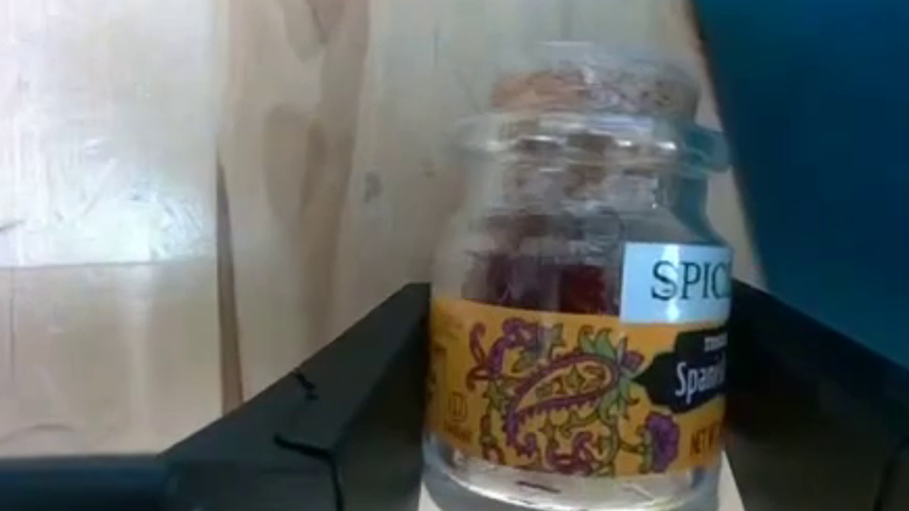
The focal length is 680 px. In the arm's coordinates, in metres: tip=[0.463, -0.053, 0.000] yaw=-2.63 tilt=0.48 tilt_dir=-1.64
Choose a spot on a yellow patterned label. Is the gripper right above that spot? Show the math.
Yellow patterned label: pixel (568, 393)
Going straight down, the gripper lands at: (584, 318)
Offset right in the image ≈ -0.013 m
Offset up in the image ≈ -0.004 m
Image right, in the arm's axes = (cos(yaw), sin(yaw)) = (cos(-2.63), sin(-2.63)) = (-0.872, -0.490)
Image up, in the arm's axes = (-sin(yaw), cos(yaw)) = (0.490, -0.872)
Move = offset right × image right + offset up × image up = -0.013 × (-0.872, -0.490) + (-0.004) × (0.490, -0.872) = (0.009, 0.010) m
Target = tip + move = (0.463, -0.053) + (0.009, 0.010) = (0.472, -0.043) m
Distance to move = √(0.009² + 0.010²) = 0.013 m
Lined up (within 0.02 m)? 0.013 < 0.02, so yes
